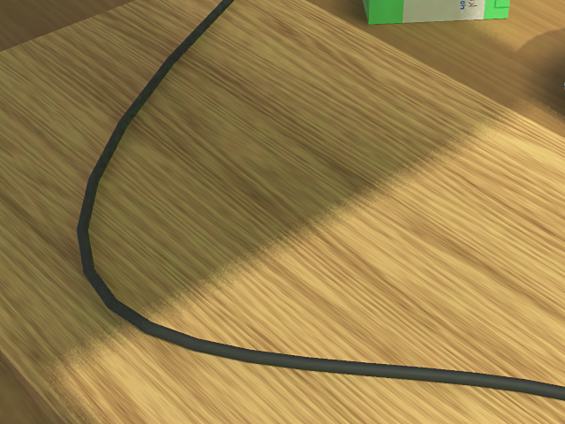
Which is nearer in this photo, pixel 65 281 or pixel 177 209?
pixel 65 281

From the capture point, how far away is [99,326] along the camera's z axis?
379 millimetres

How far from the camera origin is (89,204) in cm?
42.6

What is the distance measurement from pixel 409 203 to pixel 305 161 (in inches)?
1.95

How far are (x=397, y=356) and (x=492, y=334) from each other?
0.112 feet

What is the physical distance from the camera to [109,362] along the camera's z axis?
0.365 m

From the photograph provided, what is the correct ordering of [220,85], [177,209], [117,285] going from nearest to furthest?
[117,285] < [177,209] < [220,85]

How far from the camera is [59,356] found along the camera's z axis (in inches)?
14.48

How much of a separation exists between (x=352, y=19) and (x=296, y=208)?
169 mm

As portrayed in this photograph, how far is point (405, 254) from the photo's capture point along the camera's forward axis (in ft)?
1.331

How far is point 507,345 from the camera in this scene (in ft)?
1.209

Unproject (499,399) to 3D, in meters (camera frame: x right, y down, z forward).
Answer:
(0.069, 0.060, 0.350)

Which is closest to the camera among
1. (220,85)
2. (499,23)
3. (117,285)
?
(117,285)

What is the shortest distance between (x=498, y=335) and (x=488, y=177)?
0.294 feet

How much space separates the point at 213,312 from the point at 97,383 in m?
0.049

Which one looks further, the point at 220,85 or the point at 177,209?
the point at 220,85

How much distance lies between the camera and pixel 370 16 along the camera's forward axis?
1.822 feet

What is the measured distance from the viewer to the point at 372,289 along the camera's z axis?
391 mm

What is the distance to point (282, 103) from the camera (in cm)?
48.7

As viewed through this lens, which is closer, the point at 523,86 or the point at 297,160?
the point at 297,160

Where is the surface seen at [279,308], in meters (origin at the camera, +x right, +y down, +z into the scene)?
(-0.001, 0.034, 0.384)

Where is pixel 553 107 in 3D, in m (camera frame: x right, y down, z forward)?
(0.123, -0.047, 0.497)

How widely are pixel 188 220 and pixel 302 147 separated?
6.5 centimetres
